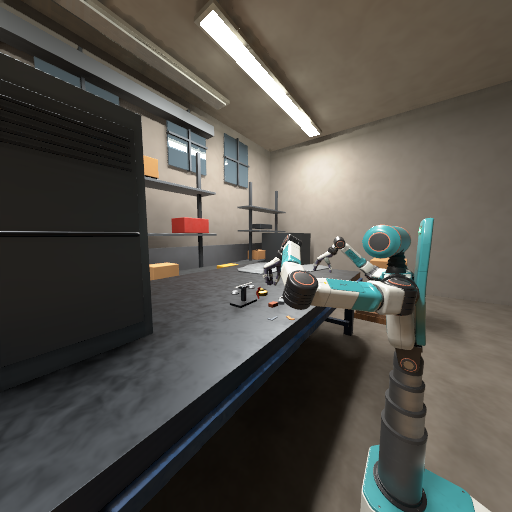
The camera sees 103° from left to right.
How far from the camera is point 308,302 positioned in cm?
61.5

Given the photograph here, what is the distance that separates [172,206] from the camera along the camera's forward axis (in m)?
4.04

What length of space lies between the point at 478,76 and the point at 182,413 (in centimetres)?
618.9

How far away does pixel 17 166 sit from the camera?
1.988ft

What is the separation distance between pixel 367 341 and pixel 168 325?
2.49 meters

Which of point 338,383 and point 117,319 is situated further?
point 338,383

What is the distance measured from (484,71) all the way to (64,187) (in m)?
6.03

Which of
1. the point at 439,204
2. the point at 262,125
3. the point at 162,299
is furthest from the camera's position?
the point at 262,125

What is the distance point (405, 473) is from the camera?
0.82m

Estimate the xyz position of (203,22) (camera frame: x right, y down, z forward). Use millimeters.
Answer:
(-650, -2890, 2486)

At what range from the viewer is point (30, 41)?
2.25 metres

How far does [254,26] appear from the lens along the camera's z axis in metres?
2.67

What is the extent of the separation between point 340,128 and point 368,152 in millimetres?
977

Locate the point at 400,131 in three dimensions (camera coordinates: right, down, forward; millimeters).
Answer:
(3305, -2847, 4593)

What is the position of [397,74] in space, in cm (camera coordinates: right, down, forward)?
(244.3, -313.4, 346.8)

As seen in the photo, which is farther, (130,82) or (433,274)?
(433,274)

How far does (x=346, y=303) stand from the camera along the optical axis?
0.63m

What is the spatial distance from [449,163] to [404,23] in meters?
2.80

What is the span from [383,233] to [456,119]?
5.53m

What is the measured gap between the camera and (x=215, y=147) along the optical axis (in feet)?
15.84

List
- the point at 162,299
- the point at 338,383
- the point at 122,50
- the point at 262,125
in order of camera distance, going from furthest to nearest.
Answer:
the point at 262,125 → the point at 122,50 → the point at 338,383 → the point at 162,299

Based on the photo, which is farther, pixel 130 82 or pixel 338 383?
pixel 130 82

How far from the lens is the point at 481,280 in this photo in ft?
13.20
